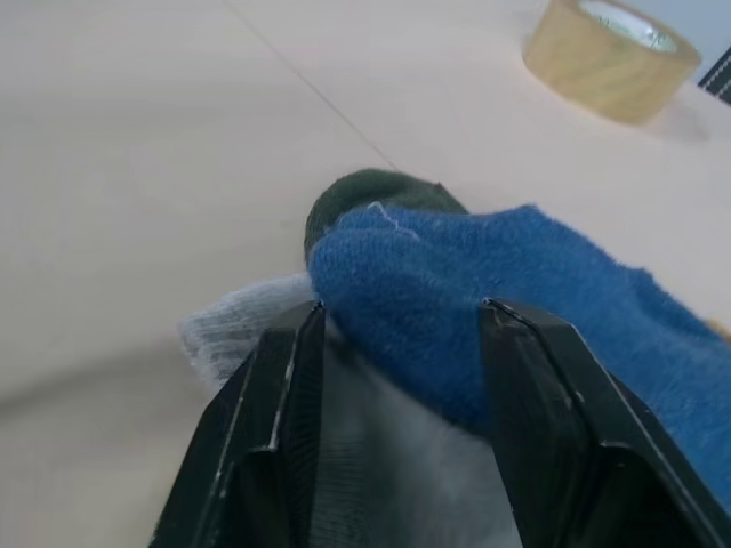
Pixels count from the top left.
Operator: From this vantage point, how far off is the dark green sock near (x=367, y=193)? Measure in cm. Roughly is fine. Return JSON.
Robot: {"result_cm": 16}
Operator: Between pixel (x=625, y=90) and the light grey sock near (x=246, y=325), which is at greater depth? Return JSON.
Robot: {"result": "pixel (x=625, y=90)"}
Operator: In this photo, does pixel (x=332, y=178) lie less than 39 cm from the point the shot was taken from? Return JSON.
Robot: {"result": true}
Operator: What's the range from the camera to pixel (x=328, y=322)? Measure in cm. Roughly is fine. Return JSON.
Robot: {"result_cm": 11}
